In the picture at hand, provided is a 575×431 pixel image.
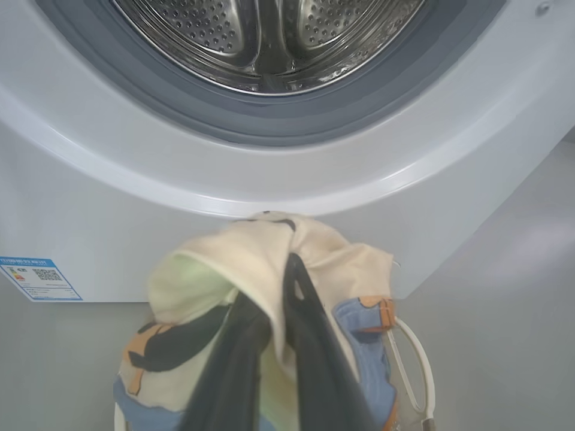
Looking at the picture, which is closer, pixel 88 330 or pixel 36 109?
pixel 36 109

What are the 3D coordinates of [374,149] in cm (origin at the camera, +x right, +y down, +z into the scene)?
(8.6, -6.5, 29.6)

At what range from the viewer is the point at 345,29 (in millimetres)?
553

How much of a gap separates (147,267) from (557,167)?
1.426 m

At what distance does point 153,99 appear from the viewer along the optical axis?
0.235 meters

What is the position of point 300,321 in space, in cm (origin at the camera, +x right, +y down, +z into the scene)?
(0.3, 2.7, 7.2)

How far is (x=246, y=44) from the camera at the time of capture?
1.778ft

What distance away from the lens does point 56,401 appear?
35.3 centimetres

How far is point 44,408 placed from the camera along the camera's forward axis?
344mm

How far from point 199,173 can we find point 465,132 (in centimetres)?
26.0

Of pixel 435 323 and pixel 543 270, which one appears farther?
pixel 543 270

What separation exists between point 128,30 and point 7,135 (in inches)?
5.18

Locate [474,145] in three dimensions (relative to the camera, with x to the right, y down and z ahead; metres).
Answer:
(0.178, -0.067, 0.283)

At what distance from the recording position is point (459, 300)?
56.8cm

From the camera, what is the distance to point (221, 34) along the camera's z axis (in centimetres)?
53.0

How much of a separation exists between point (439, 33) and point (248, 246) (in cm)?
24.6

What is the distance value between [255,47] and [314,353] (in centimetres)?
59.4

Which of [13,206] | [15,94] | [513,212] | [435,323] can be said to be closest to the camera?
[15,94]

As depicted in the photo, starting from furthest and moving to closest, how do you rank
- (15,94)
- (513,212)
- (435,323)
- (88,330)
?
(513,212), (435,323), (88,330), (15,94)

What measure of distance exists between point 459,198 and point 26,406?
58.9cm

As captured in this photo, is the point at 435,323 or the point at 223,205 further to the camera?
the point at 435,323

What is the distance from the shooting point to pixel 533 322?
0.560 metres

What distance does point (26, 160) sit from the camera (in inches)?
9.32
